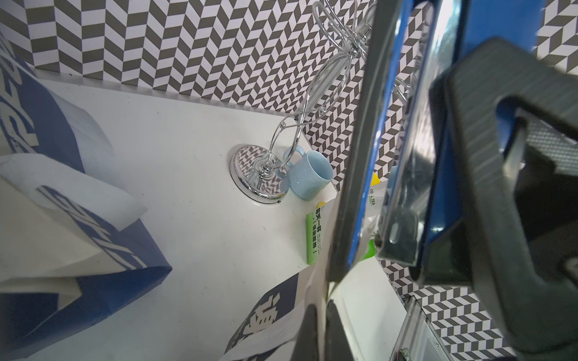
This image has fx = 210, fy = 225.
1. How far does the camera sit from the spot at pixel <462, 311>?
525 mm
2. Could you figure out which of the spot at pixel <141, 150> and the spot at pixel <169, 319> is farther away?
the spot at pixel <141, 150>
3. Using depth, how far is the spot at pixel <286, 102> from the spot at pixel <184, 208>?
489 mm
